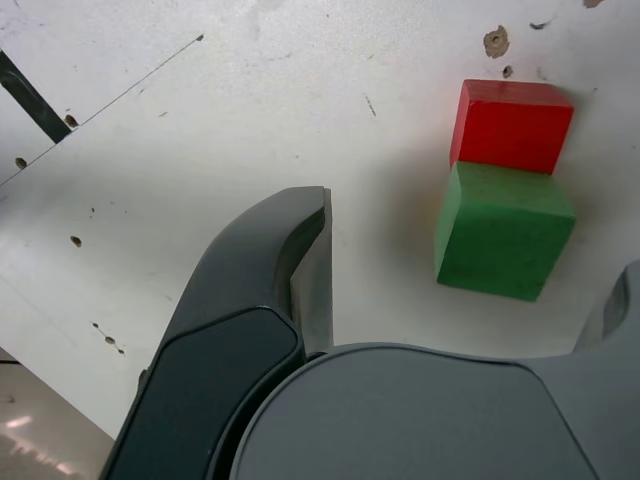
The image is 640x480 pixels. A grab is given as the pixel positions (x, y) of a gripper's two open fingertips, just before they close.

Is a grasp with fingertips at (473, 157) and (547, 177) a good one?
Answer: No

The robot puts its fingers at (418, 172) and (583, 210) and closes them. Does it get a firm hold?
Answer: Yes

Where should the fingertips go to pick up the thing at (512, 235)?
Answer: [[424, 173], [583, 201]]

